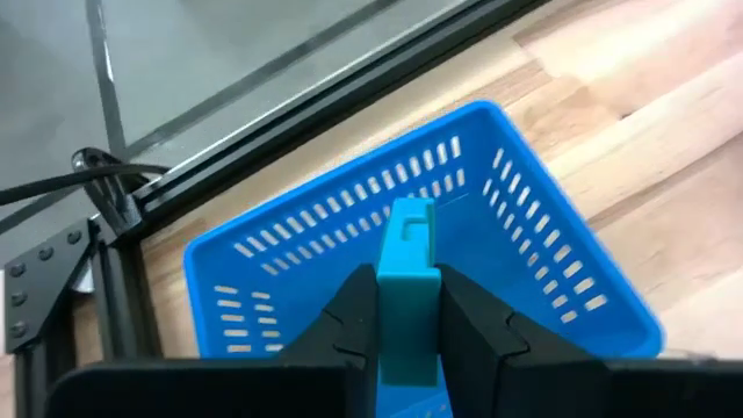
The blue block has a width of 1.4cm.
The depth at the blue block is 8.7cm.
